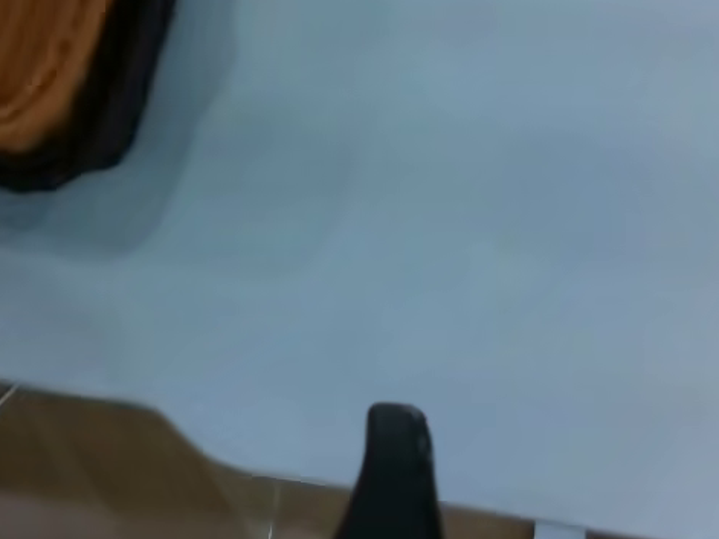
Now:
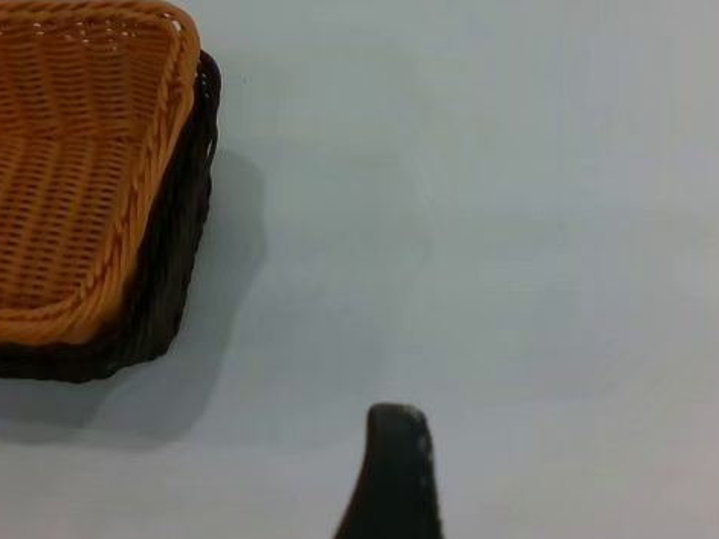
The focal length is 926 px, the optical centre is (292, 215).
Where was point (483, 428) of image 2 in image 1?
[440, 266]
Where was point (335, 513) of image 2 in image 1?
[281, 338]
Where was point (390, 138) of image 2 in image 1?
out of view
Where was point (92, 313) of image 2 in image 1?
[33, 124]
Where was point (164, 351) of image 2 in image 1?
[118, 161]
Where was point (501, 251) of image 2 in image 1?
[484, 83]
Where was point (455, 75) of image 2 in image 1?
out of view
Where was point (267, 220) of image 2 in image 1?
[238, 27]
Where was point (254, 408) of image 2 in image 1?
[208, 227]
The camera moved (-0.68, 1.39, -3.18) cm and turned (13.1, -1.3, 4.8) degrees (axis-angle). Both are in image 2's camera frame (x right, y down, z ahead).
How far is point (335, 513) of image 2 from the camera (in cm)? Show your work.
In image 1: (281, 338)
Lens distortion: small
Corrected for the turn = (281, 338) rotated by (-13.1, 1.3, -4.8) degrees = (322, 564)
Disparity in y = 564 - 513 = 51 px
Pixels from centre = 564 - 215 = 349 px
Depth = (focal length × move down - pixels from centre × move ahead) / disparity = (926 × 1.39 - 349 × (-3.18)) / 51 = (1287.14 - (-1109.82)) / 51 = 2396.96 / 51 = 47.0 cm
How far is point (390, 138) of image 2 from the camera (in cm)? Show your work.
In image 1: out of view, so can't triangulate
Estimated depth ≈ 57.6 cm
